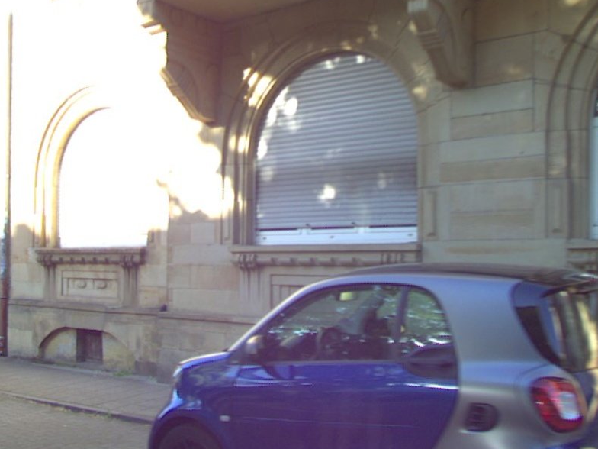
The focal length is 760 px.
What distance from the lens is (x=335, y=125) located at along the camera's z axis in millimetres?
8339

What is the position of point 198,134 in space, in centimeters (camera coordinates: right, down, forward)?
(-121, -104, 907)

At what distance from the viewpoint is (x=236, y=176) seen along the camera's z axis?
8.81 metres

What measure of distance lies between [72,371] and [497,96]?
20.8 feet

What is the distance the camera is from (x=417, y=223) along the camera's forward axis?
7.79 m

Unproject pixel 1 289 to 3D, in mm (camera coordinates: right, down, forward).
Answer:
(-4724, 984, 11539)

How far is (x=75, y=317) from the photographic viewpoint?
10503mm

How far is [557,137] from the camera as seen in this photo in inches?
271

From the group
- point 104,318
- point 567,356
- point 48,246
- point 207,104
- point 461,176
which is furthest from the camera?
point 48,246

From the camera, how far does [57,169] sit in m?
11.3

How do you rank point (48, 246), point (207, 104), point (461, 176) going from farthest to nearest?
point (48, 246)
point (207, 104)
point (461, 176)

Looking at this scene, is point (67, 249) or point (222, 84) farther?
point (67, 249)

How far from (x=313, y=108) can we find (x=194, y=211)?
1851 millimetres

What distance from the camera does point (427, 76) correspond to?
7539mm

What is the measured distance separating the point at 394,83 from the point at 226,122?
1.98 meters

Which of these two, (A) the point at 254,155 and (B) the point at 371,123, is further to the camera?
(A) the point at 254,155

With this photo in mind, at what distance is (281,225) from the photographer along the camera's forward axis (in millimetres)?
8682

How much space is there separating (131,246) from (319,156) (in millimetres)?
3401

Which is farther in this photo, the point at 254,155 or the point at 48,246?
the point at 48,246

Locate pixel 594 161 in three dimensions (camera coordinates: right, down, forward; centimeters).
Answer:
(244, -50, 682)

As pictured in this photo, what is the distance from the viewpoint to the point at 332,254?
7.92 m

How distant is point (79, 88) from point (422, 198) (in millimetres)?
5703

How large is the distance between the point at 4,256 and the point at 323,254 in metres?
6.06
